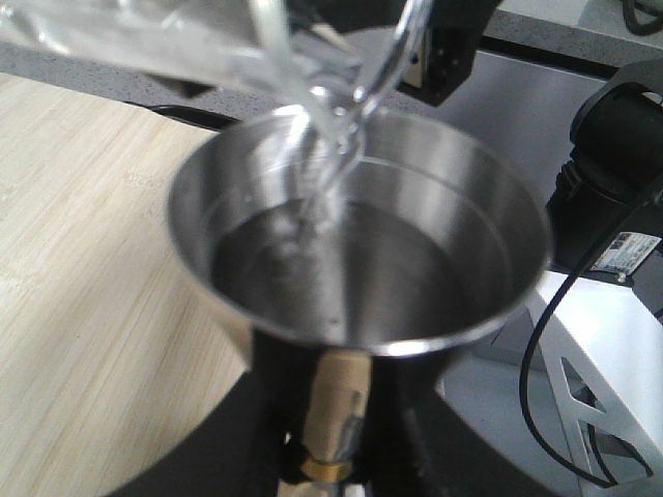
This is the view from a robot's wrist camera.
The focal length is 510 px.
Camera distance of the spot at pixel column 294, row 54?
8 cm

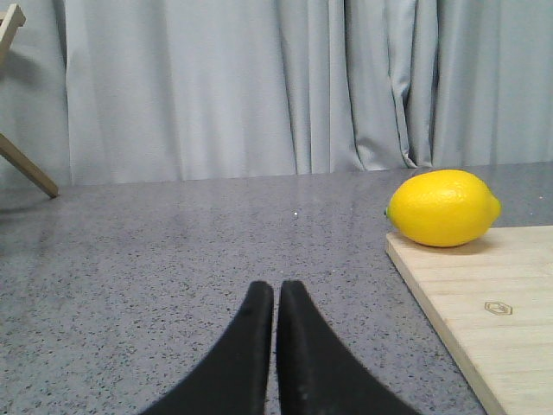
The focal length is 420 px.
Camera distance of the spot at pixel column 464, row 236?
35 cm

